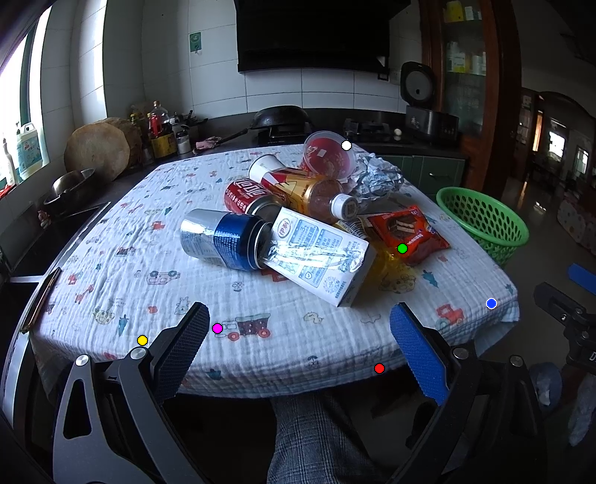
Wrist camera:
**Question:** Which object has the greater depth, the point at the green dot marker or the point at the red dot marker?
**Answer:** The point at the green dot marker is the more distant one.

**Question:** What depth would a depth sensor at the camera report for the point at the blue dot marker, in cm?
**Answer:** About 20.1 centimetres from the camera.

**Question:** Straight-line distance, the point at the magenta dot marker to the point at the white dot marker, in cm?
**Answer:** Looks like 32.8 centimetres.

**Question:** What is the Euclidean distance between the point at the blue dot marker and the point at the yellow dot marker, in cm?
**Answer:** 40.4 centimetres or so.

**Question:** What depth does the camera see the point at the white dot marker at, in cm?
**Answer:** Close to 35.5 centimetres.

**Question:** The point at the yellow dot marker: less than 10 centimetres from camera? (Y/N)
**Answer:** N

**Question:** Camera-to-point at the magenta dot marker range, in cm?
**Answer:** Around 20.5 centimetres.

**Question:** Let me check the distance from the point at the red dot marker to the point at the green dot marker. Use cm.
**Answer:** Around 14.0 centimetres, point to point.

